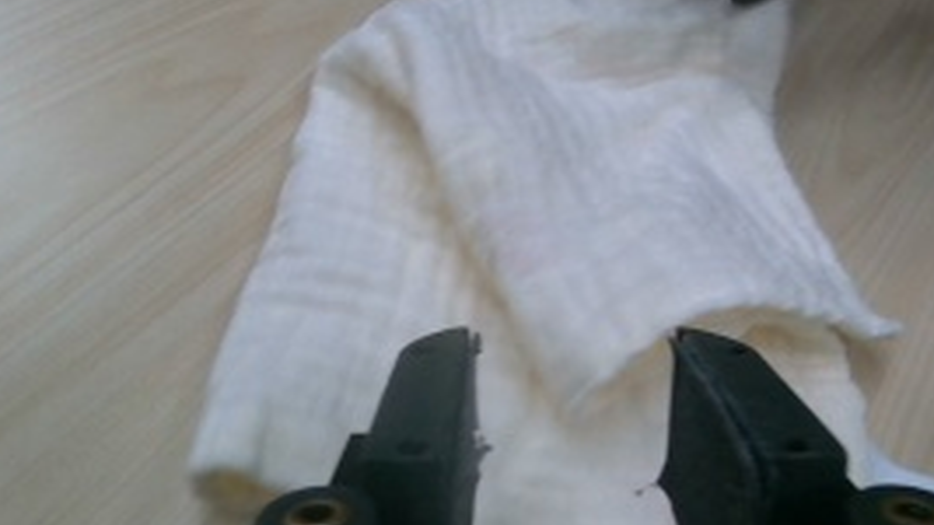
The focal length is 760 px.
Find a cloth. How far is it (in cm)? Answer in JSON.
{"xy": [582, 148], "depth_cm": 21.7}
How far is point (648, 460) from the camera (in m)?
0.173
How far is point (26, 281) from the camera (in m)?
0.176
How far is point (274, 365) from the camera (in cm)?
17.1
